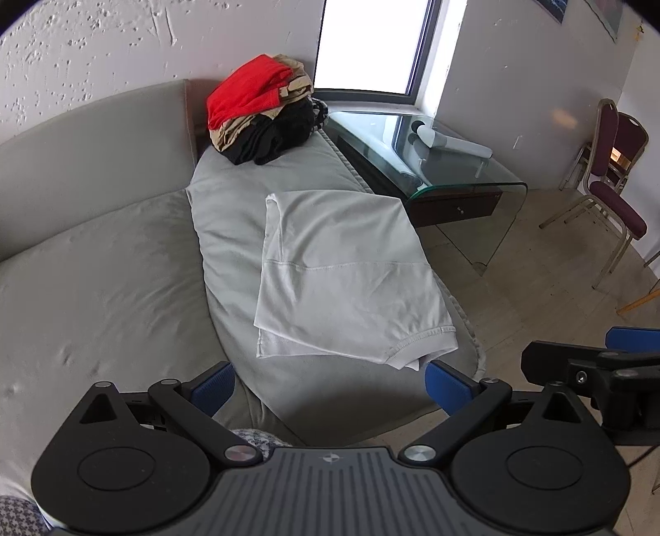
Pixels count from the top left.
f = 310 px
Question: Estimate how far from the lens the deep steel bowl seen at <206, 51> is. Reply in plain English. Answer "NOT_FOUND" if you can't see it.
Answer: NOT_FOUND

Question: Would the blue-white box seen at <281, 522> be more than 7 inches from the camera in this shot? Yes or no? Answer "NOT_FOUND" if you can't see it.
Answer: NOT_FOUND

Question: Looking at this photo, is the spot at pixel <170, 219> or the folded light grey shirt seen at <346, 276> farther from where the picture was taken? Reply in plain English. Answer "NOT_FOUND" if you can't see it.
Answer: Looks like the spot at pixel <170, 219>.

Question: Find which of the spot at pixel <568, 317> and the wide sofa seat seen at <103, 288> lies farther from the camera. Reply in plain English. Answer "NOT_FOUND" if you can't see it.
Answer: the spot at pixel <568, 317>

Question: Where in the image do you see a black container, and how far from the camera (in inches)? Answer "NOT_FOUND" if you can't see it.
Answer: NOT_FOUND

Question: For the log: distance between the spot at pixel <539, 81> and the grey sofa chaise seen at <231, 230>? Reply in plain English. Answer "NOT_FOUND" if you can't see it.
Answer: About 65 inches apart.

